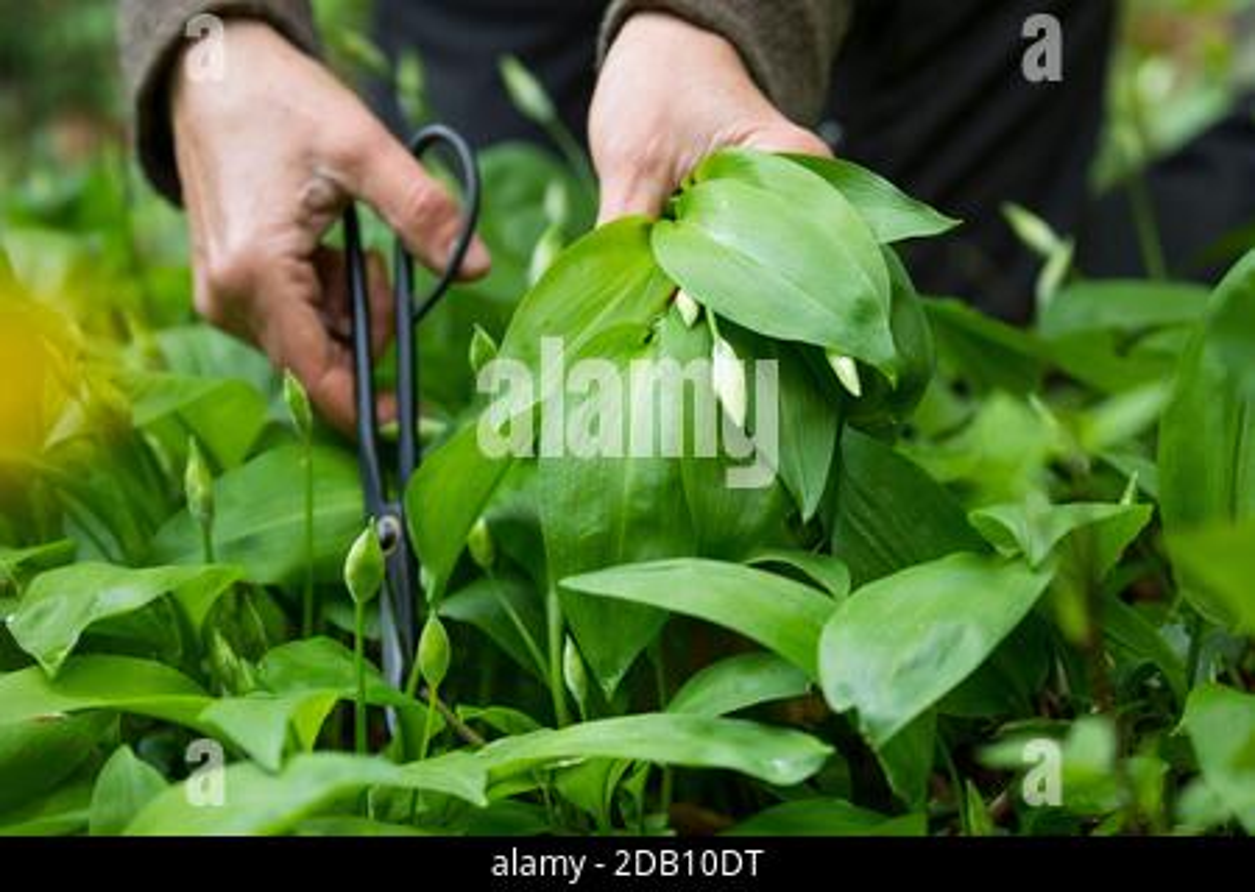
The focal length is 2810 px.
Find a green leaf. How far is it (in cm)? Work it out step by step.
Pixel: (581, 327)
Edges: (416, 547), (645, 221)
Size in pixels = √((645 - 416)² + (547 - 221)²) = 398 px
Real size ≈ 12.7 cm
Distance = focal length · real size / size in pixels = 2810 · 12.7 / 398 = 89.7 cm
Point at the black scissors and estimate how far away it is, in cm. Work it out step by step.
Pixel: (405, 400)
Edges: (389, 678), (422, 132)
Size in pixels = √((422 - 389)² + (678 - 132)²) = 547 px
Real size ≈ 18.2 cm
Distance = focal length · real size / size in pixels = 2810 · 18.2 / 547 = 93.5 cm
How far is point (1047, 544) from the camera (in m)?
0.790
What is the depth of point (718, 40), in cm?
95.9
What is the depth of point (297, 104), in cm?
102.0
